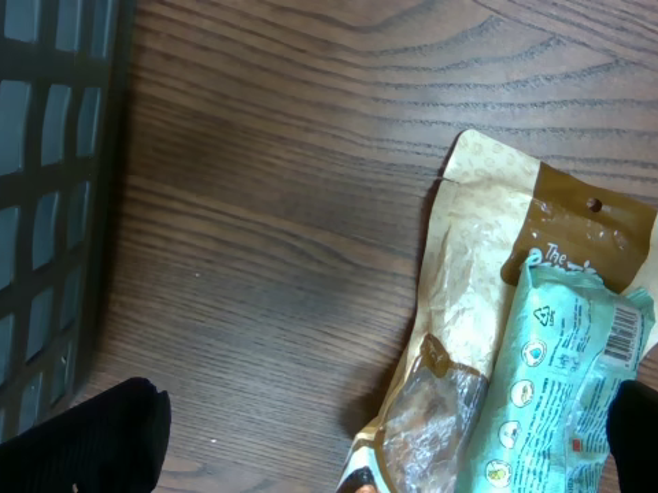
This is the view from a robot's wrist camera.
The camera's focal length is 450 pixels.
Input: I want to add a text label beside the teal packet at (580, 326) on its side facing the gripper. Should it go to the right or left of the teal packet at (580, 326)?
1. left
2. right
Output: 1
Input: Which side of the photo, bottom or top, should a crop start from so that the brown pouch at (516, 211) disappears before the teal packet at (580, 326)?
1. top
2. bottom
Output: 1
